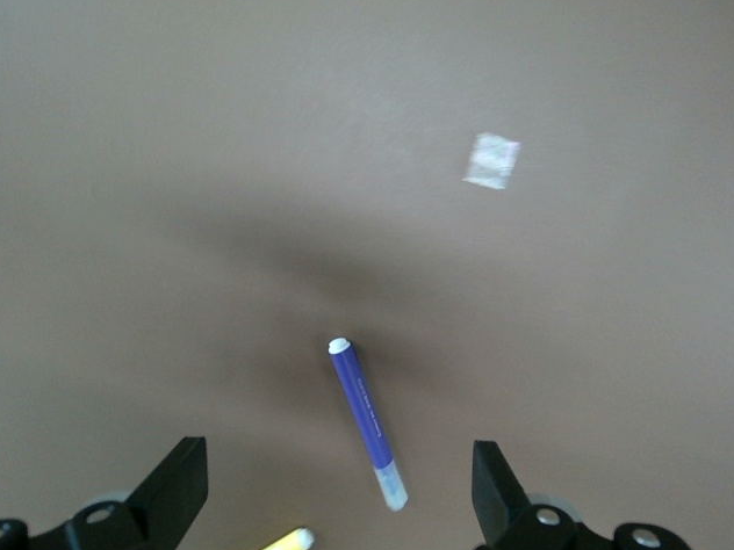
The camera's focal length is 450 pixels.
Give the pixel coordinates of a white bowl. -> The camera can't see the white bowl from here.
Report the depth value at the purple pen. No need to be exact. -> approx. 30 cm
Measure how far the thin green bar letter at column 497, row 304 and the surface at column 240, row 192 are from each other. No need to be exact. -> No thin green bar letter in view, so I can't say.
